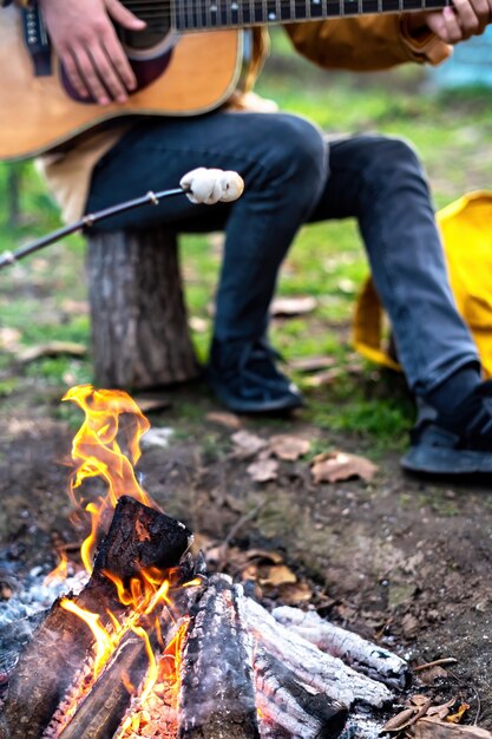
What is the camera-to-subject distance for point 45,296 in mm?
4879

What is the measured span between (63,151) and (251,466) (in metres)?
1.25

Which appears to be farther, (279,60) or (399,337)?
(279,60)

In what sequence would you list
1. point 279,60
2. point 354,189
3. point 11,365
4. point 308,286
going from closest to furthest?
1. point 354,189
2. point 11,365
3. point 308,286
4. point 279,60

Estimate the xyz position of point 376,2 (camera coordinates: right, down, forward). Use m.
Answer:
(0.36, -1.01, 2.68)

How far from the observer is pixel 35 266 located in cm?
536

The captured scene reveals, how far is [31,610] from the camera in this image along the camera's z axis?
7.56 ft

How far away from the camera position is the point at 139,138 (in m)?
3.21

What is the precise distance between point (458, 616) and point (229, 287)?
58.7 inches

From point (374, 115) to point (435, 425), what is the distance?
20.4 feet

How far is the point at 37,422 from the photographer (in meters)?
3.41

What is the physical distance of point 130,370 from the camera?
142 inches

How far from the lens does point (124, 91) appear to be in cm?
302

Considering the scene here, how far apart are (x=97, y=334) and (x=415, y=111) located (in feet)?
19.3

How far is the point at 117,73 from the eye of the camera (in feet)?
9.77

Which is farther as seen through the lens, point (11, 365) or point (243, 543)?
point (11, 365)

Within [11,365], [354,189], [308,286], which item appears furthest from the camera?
[308,286]

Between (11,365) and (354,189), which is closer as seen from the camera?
(354,189)

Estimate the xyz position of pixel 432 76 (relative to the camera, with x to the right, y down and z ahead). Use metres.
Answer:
(1.86, -2.93, 9.66)

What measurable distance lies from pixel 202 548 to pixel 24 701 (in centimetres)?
93

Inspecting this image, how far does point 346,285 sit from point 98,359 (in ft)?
5.47

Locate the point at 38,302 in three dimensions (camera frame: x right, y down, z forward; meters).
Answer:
(-1.02, -0.33, 4.76)

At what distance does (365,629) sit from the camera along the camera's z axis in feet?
7.72
